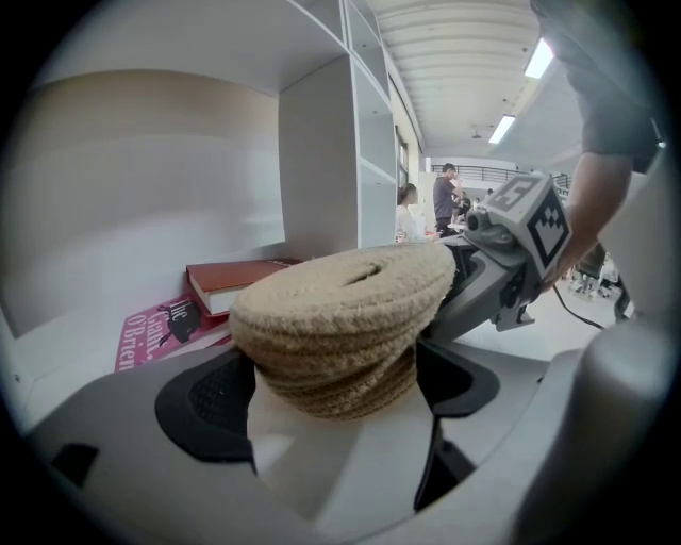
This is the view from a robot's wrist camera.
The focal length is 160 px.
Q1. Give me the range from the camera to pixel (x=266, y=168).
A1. The depth is 442 millimeters.

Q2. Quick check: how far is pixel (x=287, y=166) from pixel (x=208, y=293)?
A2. They're about 342 millimeters apart.

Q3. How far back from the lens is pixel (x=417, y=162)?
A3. Close to 3085 millimeters.

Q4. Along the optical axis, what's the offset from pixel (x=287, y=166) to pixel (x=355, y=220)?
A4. I'd say -49 millimeters.

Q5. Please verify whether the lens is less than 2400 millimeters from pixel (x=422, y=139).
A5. No

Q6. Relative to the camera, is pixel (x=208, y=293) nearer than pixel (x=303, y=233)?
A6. Yes

